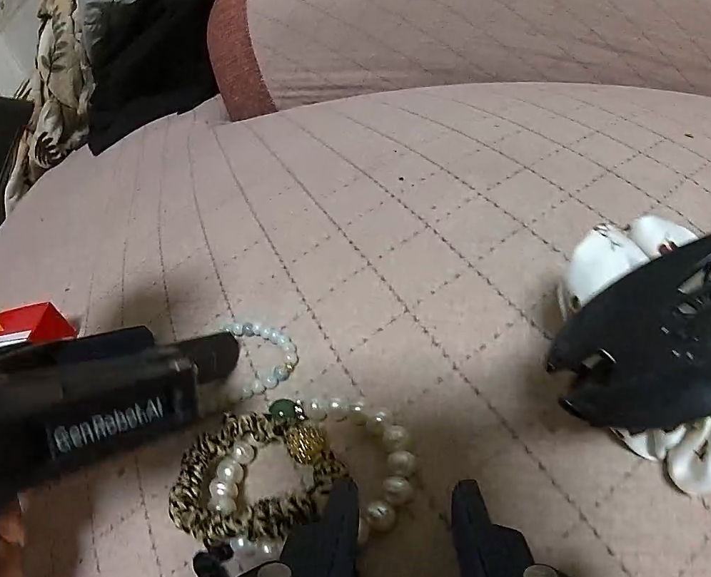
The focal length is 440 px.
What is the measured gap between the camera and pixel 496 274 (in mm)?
175

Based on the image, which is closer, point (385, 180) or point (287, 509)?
point (287, 509)

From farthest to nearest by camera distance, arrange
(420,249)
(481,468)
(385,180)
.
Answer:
1. (385,180)
2. (420,249)
3. (481,468)

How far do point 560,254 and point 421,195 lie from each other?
83mm

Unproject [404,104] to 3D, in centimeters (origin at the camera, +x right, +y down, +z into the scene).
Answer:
(3.6, -15.4, 33.9)

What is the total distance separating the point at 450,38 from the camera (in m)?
0.359

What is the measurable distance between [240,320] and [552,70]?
346 millimetres

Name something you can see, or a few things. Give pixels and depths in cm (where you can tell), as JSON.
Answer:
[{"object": "pearl bracelet", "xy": [387, 448]}, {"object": "leopard scrunchie", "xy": [238, 506], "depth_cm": 13.4}]

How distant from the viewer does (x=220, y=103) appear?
1.778 ft

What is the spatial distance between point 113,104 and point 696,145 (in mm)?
732

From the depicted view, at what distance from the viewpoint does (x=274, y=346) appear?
18.4cm

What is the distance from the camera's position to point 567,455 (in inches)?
4.53

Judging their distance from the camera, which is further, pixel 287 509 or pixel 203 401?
pixel 203 401

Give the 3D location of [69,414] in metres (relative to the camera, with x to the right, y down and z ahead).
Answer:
(-0.069, 0.026, 0.085)

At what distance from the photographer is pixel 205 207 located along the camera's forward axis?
0.304m

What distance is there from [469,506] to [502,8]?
40.1cm

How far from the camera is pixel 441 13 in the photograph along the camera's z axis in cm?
34.7

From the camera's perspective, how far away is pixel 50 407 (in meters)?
0.081
